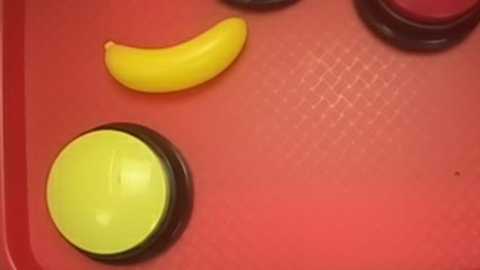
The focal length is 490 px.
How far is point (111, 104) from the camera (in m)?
0.308
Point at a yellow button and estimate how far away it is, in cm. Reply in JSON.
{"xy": [111, 192], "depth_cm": 27.0}
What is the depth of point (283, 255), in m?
0.305
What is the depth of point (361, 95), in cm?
30.9
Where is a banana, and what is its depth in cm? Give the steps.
Pixel: (178, 56)
Endpoints: (110, 73), (243, 47)
Span in the image = √((243 - 110)² + (73 - 47)²) = 136 px
Actual span ≈ 8.1 cm
Distance from the camera = focal length × actual span / span in the image = 490 × 8.1 / 136 = 29.2 cm
